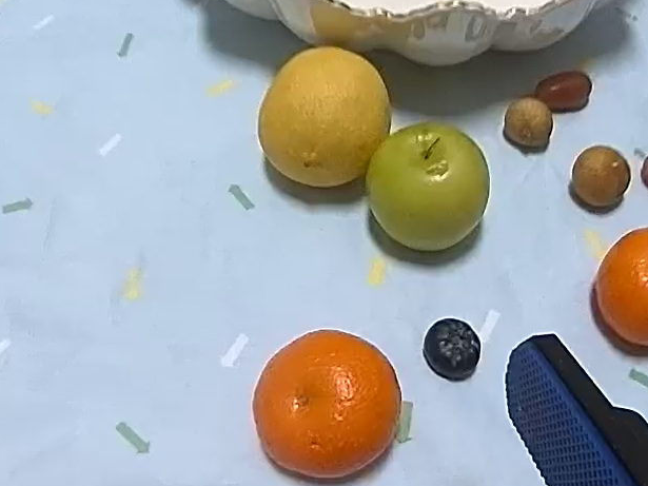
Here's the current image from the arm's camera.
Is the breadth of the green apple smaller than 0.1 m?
Yes.

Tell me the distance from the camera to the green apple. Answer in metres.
0.226

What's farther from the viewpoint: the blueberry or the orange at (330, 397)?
blueberry

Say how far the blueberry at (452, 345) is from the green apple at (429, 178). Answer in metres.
0.060

